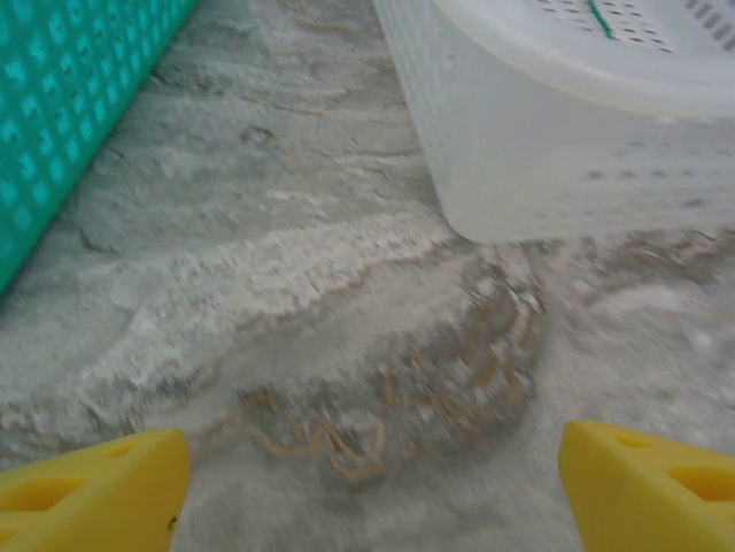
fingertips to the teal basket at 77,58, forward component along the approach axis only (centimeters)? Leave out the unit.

9.6

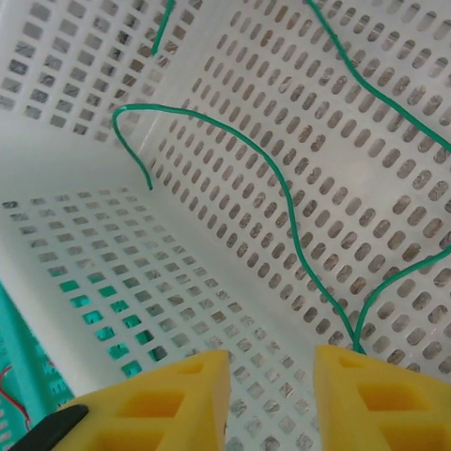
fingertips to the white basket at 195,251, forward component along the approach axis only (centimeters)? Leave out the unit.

13.5

